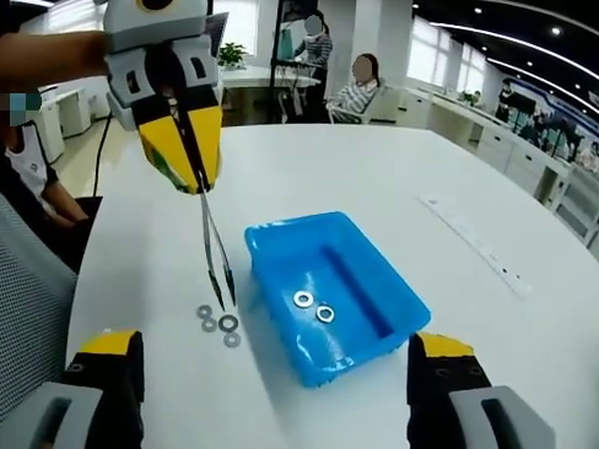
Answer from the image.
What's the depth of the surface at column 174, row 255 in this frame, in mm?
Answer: 288 mm
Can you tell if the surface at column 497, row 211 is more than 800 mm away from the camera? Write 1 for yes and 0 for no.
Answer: 0
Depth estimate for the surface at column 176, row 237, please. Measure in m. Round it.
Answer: 0.31 m
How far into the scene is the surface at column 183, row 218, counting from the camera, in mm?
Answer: 347 mm
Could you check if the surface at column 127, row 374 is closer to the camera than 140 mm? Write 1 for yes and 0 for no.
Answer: 1
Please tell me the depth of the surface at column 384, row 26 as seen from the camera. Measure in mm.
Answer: 2983 mm
